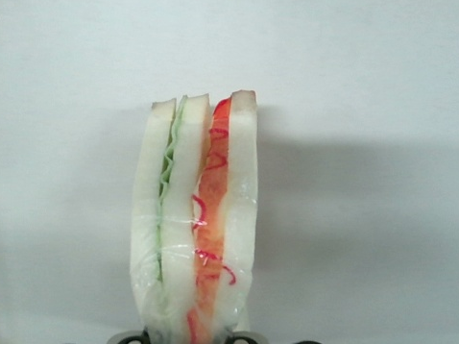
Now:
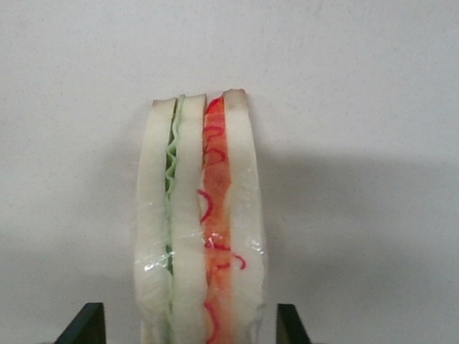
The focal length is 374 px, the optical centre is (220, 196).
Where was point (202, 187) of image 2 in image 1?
moved
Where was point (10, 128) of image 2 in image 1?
[96, 141]
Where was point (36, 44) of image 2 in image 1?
[118, 67]
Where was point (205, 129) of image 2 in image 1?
moved
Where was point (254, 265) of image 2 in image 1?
moved
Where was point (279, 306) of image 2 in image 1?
on the gripper
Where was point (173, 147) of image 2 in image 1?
moved
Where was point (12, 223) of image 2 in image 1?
[100, 225]
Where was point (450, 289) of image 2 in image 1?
out of view
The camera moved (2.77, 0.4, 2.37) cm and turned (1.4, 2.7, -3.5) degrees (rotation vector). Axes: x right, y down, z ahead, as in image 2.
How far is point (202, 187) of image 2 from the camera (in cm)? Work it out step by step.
In image 1: it moved, so can't triangulate
Depth by eye ≈ 14.7 cm
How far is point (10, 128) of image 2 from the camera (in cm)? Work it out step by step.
In image 1: (96, 141)
Lens distortion: small
Corrected for the turn = (96, 141) rotated by (-1.4, -2.7, 3.5) degrees = (80, 141)
Shift in x = 80 - 10 = 70 px
Pixels from centre = 80 - 220 = -140 px
Depth = (focal length * move right - pixels from centre * move ahead) / shift = (374 * 2.77 - (-140) * 2.37) / 70 = (1035.98 - (-331.8)) / 70 = 1367.78 / 70 = 19.5 cm
